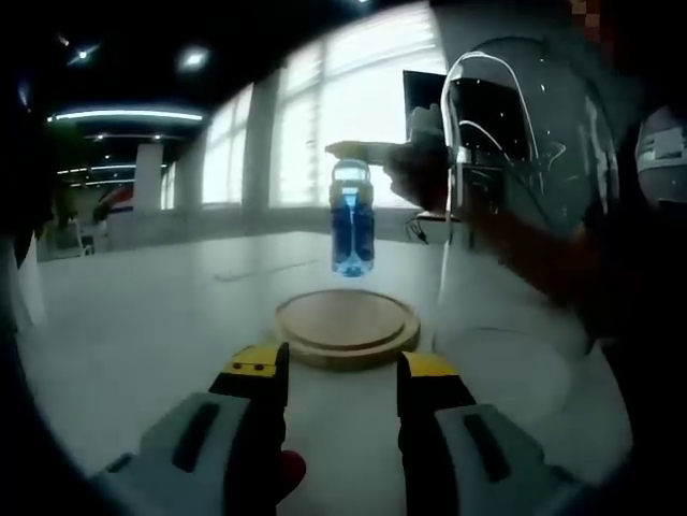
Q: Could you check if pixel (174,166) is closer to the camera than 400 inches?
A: yes
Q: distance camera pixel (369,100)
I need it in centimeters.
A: 147.3 centimeters
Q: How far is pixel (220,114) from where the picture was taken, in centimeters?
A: 306.6 centimeters
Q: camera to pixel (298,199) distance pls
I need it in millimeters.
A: 2061 millimeters
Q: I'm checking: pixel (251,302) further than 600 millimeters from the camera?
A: no
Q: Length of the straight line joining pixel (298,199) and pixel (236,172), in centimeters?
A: 148.8 centimeters
